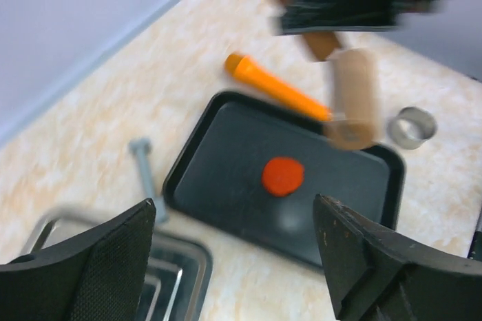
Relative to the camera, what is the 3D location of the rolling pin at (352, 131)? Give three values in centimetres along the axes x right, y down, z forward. (9.0, -2.7, 23.6)
